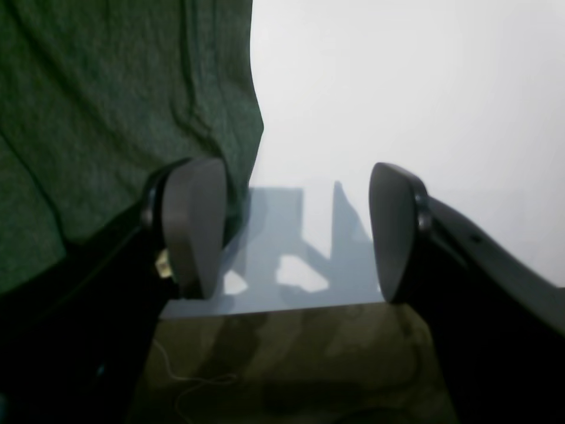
Would you say pixel x=116, y=172 lies more than 30 cm from where the camera is? Write 1 for yes and 0 for no.
Answer:
0
Would you say pixel x=64, y=217 lies more than 8 cm from where the camera is? Write 1 for yes and 0 for no.
Answer:
1
Would you say pixel x=321, y=206 lies more than 9 cm from where the camera is? Write 1 for yes and 0 for no.
Answer:
1
Would you say pixel x=256, y=145 lies more than 7 cm from where the camera is? Write 1 for yes and 0 for no.
Answer:
1
